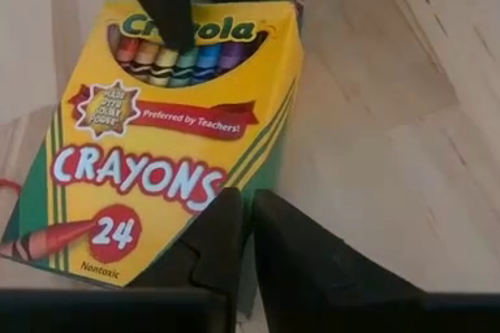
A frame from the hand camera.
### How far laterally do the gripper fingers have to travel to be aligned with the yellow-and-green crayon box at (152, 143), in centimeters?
Left: 3.0 centimeters

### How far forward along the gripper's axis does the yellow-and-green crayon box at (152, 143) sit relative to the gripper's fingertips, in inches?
1.1 inches

